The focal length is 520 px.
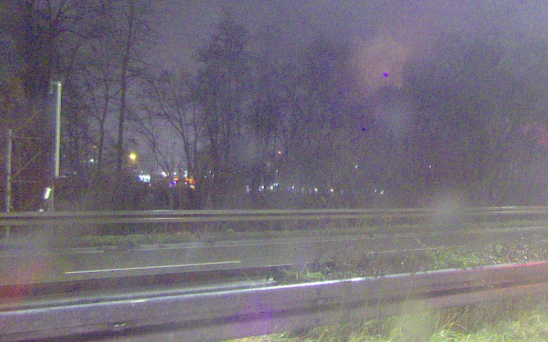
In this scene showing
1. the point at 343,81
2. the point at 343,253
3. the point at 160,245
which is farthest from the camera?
the point at 343,81

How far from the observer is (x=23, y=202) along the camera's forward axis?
1310 cm

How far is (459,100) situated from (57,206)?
1727cm

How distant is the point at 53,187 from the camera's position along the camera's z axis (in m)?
13.3

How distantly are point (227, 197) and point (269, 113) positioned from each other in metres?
21.5

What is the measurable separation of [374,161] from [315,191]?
2768 mm

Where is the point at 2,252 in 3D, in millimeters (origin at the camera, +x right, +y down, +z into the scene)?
(-5579, 1640, 11499)

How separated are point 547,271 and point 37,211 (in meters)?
11.3

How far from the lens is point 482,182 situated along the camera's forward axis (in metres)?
25.6

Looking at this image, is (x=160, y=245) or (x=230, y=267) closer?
(x=230, y=267)

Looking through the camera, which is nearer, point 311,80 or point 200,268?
point 200,268

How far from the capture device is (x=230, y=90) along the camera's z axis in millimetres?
41590

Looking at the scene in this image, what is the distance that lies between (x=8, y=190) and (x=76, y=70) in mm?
22192

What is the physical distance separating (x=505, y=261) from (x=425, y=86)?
52161 millimetres

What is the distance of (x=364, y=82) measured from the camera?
5386 centimetres

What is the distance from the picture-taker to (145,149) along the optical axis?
17561mm

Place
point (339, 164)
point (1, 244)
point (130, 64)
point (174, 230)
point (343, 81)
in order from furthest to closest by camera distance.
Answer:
point (343, 81) > point (130, 64) > point (339, 164) > point (174, 230) > point (1, 244)

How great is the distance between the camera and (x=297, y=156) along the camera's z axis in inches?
908

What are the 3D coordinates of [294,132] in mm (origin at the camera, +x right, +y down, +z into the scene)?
(998, -1699, 23597)

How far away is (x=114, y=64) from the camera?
1541 inches

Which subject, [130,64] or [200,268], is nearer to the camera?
[200,268]

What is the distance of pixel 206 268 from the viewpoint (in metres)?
8.68

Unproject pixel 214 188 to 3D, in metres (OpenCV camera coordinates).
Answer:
(-1.98, 0.58, 17.94)
